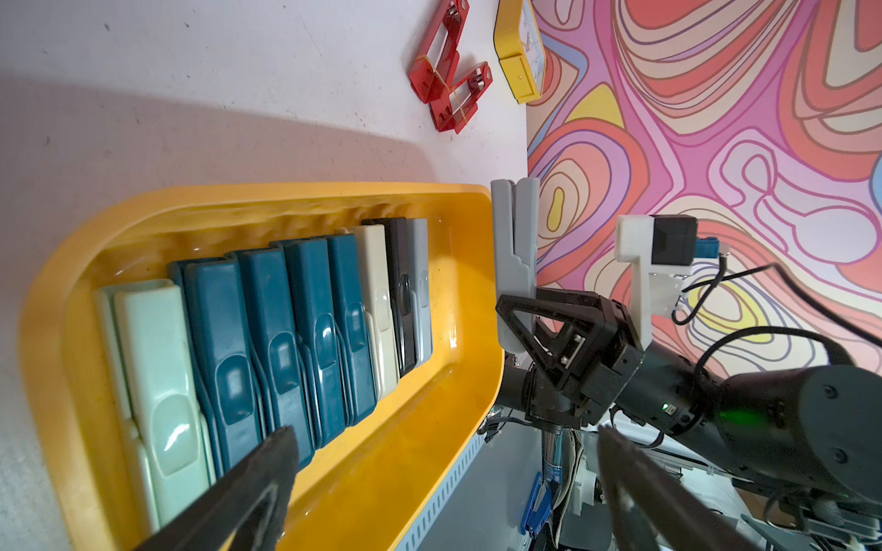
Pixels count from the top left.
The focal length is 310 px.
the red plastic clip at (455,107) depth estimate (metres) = 0.40
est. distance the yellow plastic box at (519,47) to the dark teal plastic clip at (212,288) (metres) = 0.54
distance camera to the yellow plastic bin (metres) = 0.26
